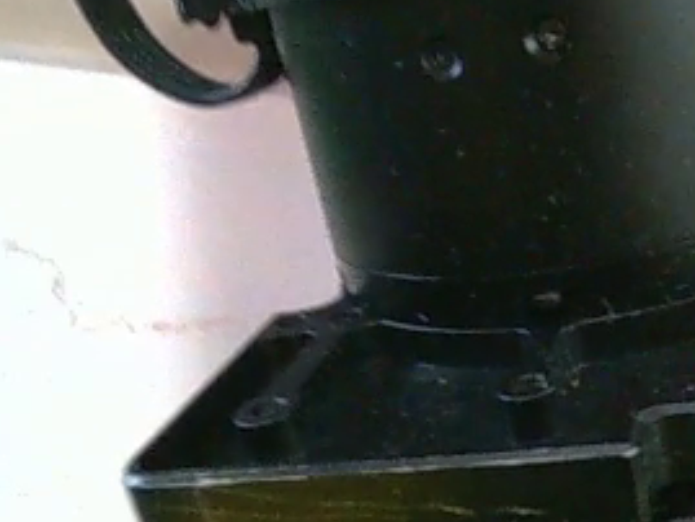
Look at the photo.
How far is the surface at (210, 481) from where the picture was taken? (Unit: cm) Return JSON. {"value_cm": 7.9}
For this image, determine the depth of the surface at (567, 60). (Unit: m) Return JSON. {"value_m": 0.080}
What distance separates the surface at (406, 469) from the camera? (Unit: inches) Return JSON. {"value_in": 2.9}
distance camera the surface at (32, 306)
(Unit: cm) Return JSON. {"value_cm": 54.3}
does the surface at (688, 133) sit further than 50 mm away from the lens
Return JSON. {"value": true}
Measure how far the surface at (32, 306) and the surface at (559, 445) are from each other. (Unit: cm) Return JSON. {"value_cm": 50.6}
